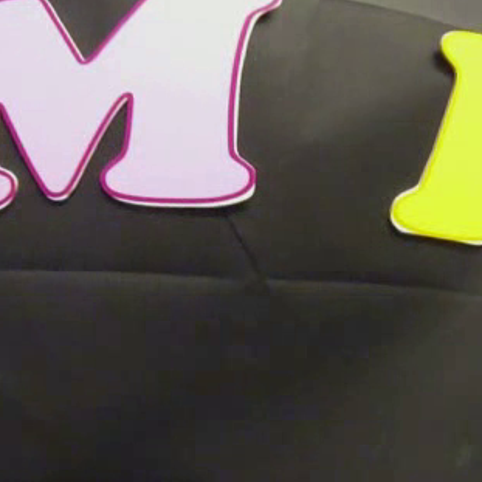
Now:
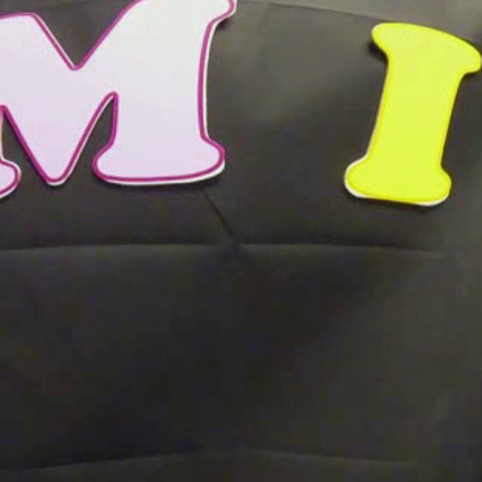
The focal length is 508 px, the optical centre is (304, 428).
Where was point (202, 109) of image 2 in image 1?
[232, 120]
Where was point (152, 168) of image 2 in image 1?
[170, 186]
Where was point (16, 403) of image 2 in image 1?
[11, 432]
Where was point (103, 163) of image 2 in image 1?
[112, 178]
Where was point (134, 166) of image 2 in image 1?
[148, 183]
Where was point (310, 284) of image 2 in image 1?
[340, 325]
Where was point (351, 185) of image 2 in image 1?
[396, 218]
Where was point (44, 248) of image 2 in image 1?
[43, 271]
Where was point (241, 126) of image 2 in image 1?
[276, 143]
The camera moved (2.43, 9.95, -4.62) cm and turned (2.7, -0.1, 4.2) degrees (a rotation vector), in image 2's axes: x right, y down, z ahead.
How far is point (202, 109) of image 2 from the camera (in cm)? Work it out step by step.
Match in image 1: (232, 120)
Lens distortion: too large to triangulate
Estimated depth ≈ 46.1 cm
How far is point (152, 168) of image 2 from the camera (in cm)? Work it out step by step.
Match in image 1: (170, 186)
Lens distortion: too large to triangulate
Estimated depth ≈ 49.2 cm
